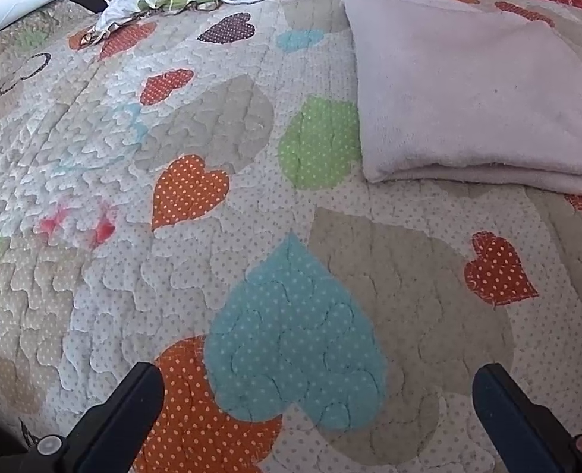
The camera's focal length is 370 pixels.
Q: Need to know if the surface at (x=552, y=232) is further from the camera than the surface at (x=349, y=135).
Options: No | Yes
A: No
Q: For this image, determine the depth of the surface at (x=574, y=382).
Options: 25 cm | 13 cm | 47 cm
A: 13 cm
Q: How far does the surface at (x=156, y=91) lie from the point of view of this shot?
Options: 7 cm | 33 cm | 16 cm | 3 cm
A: 33 cm
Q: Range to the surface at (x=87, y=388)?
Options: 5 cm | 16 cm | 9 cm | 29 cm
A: 16 cm
